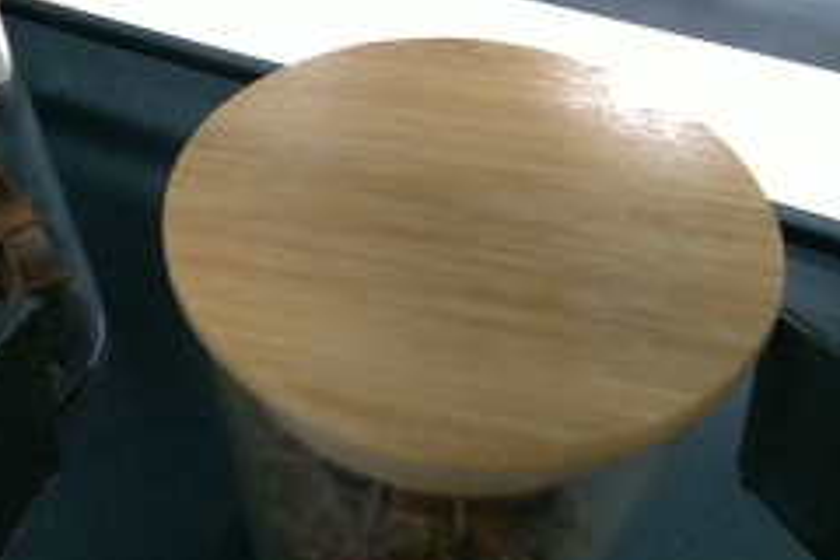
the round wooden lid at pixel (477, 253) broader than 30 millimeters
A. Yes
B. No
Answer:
A. Yes
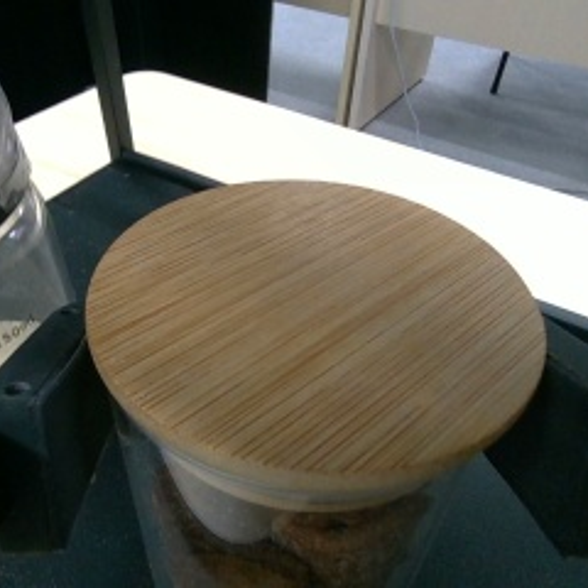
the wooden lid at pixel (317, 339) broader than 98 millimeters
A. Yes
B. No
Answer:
B. No
